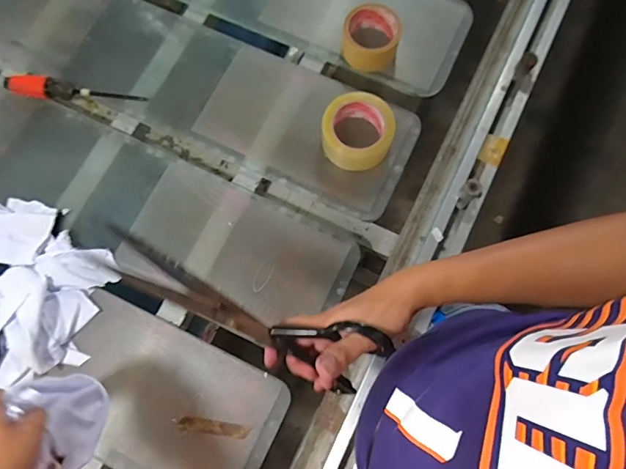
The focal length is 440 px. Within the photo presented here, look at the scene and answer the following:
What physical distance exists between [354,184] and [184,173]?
26.0 centimetres

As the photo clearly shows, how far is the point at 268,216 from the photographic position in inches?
26.01

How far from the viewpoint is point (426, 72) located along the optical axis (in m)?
0.691

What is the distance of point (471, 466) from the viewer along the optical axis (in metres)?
0.296

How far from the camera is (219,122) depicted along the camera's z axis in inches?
27.50

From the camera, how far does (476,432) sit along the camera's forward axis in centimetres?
30.5

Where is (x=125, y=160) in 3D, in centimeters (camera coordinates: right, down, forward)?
(-29.5, -11.7, 68.8)

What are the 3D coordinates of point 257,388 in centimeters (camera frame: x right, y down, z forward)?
(-7.7, 21.4, 60.8)

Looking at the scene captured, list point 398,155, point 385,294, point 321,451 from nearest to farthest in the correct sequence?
point 385,294
point 321,451
point 398,155

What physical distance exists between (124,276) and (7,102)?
1.155ft

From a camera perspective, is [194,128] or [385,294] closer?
[385,294]

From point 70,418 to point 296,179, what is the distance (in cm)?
41.7

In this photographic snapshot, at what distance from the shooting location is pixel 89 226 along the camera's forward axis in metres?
0.661

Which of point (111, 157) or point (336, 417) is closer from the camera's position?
point (336, 417)

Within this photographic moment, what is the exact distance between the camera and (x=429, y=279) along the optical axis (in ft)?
1.280

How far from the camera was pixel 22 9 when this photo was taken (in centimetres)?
72.1

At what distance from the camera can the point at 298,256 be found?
0.653 meters

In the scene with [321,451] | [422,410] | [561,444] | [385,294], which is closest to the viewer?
[561,444]

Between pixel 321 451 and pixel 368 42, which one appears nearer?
pixel 321 451

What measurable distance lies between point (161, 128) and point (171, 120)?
0.070 feet

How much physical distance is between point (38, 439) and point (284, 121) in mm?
519

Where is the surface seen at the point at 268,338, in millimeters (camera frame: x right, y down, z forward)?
(-41, 94, 398)

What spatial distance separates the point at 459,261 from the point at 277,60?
0.479 metres
